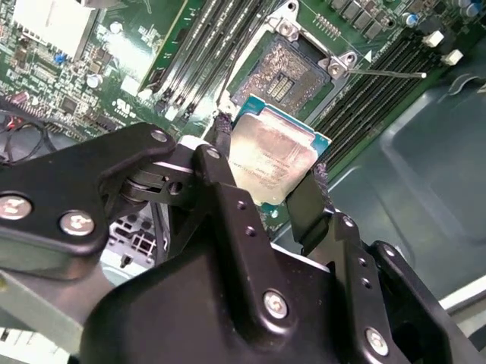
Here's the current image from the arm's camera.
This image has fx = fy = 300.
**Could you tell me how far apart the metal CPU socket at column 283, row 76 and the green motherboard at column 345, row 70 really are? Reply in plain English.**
The real-world distance between the metal CPU socket at column 283, row 76 and the green motherboard at column 345, row 70 is approximately 45 mm.

